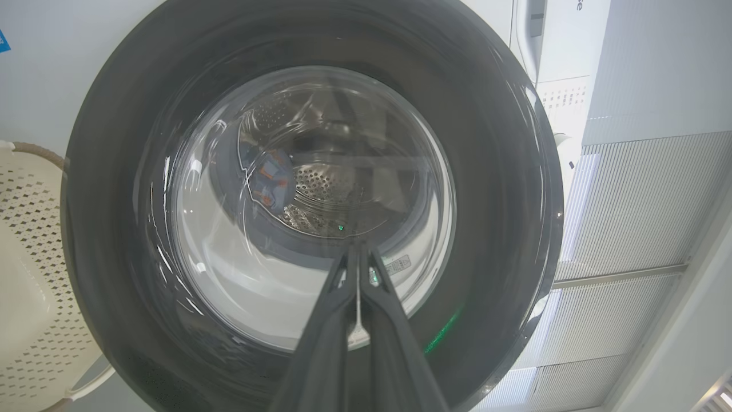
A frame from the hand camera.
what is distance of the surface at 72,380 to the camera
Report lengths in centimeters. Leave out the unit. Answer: 31.3
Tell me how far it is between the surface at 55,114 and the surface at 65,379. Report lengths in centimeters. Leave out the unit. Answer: 32.4
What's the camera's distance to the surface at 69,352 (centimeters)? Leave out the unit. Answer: 34.5
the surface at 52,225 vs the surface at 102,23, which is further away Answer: surface at 52,225
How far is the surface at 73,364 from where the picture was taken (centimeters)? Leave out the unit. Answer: 33.2
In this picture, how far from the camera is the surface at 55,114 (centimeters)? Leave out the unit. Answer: 32.2
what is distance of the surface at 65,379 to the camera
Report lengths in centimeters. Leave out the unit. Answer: 31.2
